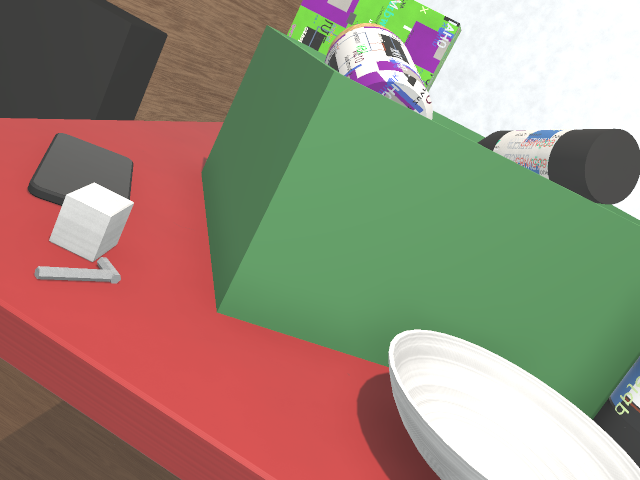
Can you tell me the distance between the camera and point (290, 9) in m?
3.658

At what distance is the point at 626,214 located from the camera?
0.633 m

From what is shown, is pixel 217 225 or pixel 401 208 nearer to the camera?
pixel 401 208

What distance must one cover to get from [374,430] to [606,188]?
10.96 inches

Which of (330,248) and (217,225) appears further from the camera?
(217,225)

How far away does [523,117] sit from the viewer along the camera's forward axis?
10.021 ft

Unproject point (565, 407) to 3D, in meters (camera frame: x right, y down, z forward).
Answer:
(0.173, 0.118, 0.430)

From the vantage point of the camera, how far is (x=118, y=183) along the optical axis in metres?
0.499

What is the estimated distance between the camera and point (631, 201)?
2761 millimetres

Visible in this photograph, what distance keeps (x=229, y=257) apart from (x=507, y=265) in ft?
0.641

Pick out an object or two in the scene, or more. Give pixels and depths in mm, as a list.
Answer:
- block [91,221]: 373 mm
- bottle [575,159]: 483 mm

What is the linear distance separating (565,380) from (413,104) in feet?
0.824

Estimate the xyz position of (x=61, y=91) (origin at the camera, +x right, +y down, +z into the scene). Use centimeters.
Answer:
(-81.9, -47.1, 193.7)

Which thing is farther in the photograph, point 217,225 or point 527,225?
point 217,225

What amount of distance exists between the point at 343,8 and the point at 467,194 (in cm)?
46.7

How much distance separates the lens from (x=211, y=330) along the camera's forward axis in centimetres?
37.6

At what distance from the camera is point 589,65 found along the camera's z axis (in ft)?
9.459

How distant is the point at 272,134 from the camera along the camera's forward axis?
43.3cm
